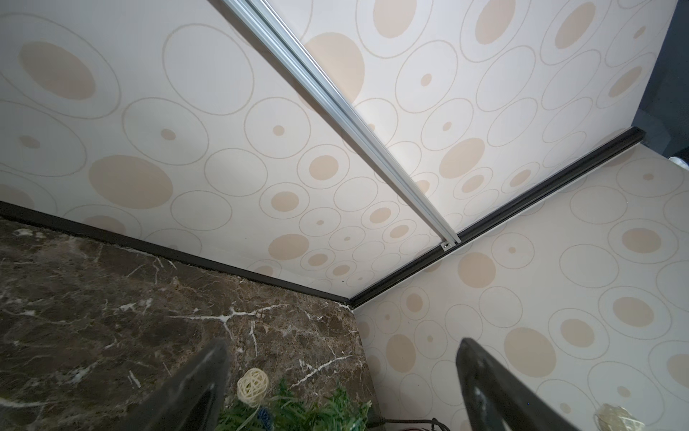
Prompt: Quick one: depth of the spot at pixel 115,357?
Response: Roughly 33.5 cm.

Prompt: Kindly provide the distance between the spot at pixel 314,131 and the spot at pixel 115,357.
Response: Roughly 42.5 cm.

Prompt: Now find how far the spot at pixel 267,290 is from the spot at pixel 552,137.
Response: Roughly 78.0 cm.

